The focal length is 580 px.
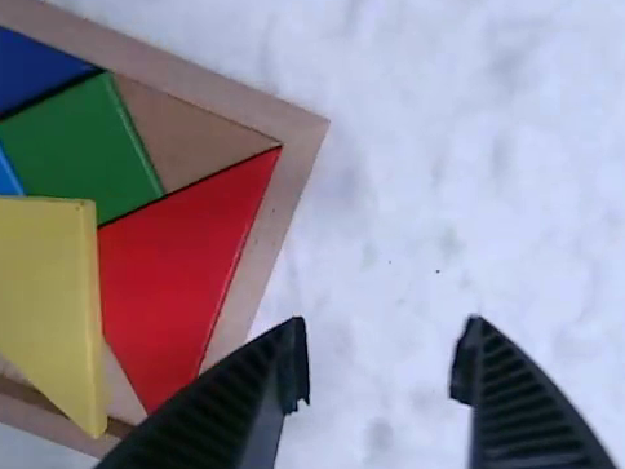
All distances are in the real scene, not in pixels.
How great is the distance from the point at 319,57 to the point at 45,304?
0.10 meters

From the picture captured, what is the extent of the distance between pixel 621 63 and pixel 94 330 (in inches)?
6.40

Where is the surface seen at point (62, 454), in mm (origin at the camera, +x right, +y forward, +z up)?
(-81, 192, -72)

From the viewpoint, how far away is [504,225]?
0.17 metres

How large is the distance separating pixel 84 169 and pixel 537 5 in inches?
5.07

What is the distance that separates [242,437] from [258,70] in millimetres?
105

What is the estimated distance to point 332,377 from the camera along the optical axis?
0.18m

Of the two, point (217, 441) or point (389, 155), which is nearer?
point (217, 441)

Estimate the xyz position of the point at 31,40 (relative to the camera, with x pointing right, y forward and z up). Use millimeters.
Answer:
(-73, 159, 50)

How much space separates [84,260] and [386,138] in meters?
0.09

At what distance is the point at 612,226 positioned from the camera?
0.534 ft

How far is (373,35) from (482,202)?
55mm

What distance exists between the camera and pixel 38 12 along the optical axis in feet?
0.52

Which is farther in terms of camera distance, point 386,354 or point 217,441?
point 386,354

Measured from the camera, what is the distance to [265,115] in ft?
0.52

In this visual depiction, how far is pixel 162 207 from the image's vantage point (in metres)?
0.16

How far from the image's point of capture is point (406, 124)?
0.536 ft

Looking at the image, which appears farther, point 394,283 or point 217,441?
point 394,283

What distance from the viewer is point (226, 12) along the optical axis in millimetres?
162

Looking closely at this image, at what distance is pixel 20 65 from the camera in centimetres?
16.0

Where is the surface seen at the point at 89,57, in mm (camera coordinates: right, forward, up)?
(-58, 159, 46)
